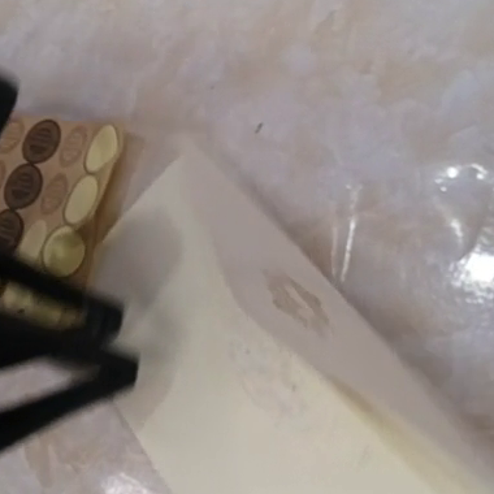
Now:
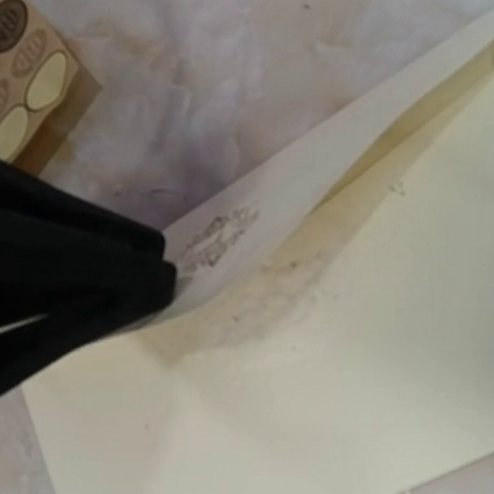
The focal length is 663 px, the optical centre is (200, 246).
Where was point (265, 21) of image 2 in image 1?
[149, 165]
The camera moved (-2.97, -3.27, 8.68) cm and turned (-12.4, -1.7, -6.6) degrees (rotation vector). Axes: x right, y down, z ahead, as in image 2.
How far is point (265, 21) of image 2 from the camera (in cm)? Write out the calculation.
Match in image 1: (149, 165)
Lens distortion: too large to triangulate
Depth by eye ≈ 22.3 cm
